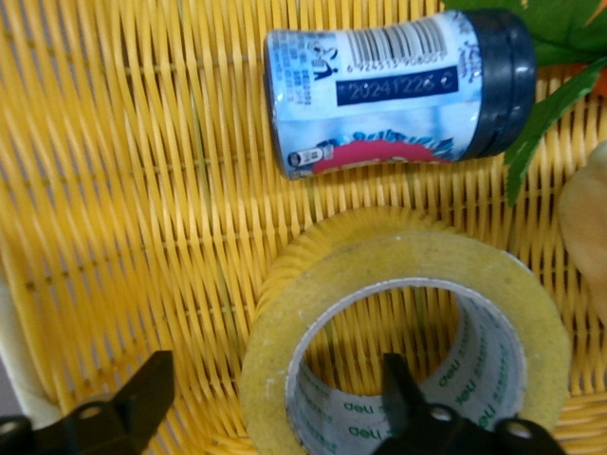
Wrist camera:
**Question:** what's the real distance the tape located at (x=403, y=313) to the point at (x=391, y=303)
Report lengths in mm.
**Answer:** 8mm.

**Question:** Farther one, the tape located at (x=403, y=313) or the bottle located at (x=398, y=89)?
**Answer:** The tape.

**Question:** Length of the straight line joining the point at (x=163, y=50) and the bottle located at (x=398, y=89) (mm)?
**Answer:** 94mm.

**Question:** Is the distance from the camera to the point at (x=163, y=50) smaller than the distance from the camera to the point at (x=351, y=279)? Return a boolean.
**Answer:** False

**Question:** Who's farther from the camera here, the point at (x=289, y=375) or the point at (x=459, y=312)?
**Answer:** The point at (x=459, y=312).

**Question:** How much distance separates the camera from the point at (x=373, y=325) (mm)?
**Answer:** 172mm.

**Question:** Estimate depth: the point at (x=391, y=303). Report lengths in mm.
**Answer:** 172mm.

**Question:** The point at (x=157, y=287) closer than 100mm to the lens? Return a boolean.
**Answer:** False

